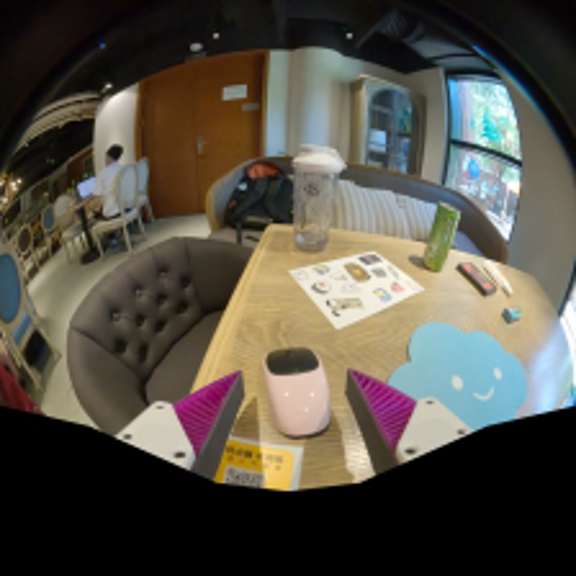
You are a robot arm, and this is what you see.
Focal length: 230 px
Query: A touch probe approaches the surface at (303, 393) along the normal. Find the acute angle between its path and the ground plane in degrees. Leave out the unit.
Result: 80
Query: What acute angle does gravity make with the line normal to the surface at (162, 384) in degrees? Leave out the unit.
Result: 3
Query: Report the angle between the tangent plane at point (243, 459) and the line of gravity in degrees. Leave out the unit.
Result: 89
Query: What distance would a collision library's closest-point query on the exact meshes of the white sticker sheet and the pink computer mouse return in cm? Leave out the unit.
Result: 8
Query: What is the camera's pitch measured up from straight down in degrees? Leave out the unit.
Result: 53
